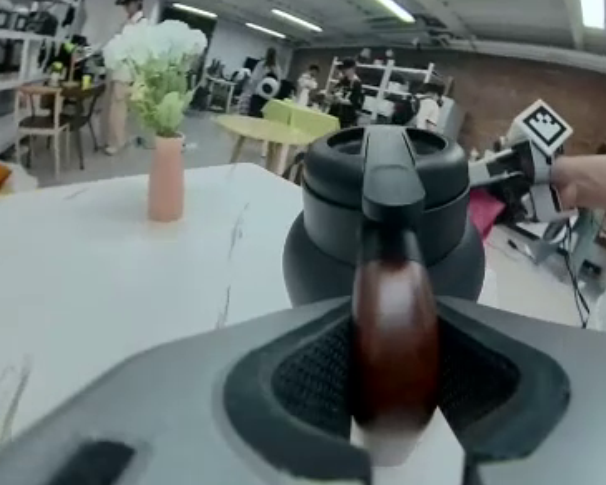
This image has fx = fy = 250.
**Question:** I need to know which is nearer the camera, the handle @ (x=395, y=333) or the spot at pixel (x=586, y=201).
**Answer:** The handle @ (x=395, y=333)

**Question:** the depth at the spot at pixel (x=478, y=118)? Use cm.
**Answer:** 280.8cm

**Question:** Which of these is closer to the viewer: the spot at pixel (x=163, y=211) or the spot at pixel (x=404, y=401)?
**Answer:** The spot at pixel (x=404, y=401)

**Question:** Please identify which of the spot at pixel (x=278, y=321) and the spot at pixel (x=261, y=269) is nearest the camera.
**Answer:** The spot at pixel (x=278, y=321)

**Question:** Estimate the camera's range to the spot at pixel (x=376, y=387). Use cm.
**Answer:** 8.7cm

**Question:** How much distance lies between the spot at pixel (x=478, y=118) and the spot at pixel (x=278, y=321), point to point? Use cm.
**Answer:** 418.5cm

